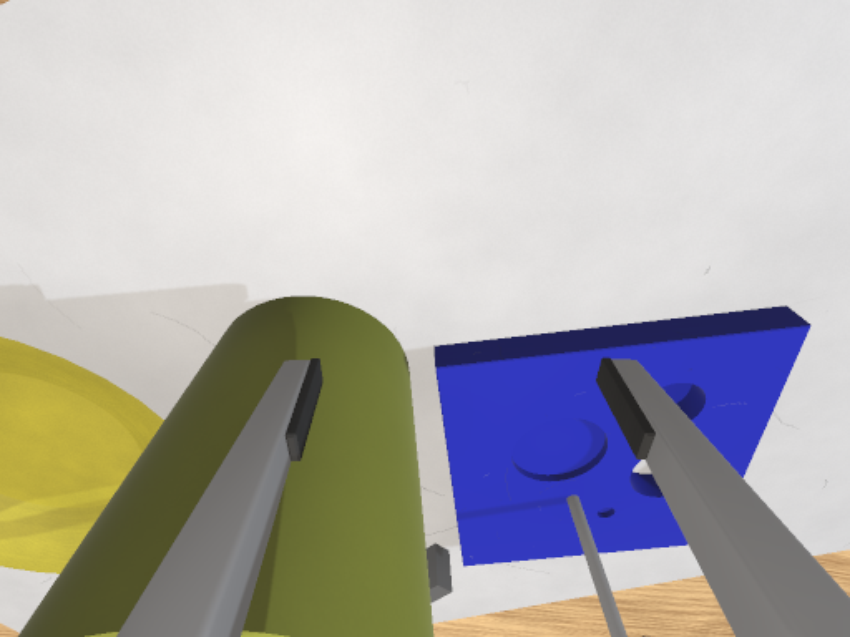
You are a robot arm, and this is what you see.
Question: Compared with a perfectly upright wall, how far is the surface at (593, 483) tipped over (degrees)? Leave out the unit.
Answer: 90

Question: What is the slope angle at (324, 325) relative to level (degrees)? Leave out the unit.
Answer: 87

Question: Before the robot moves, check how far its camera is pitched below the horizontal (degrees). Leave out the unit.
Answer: 56

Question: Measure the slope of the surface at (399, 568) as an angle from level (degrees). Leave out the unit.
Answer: 87

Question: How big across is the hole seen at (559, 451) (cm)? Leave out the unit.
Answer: 4.4

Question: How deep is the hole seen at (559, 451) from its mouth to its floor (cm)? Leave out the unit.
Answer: 0.4

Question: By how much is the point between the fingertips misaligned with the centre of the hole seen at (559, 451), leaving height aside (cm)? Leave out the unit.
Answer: 11.0

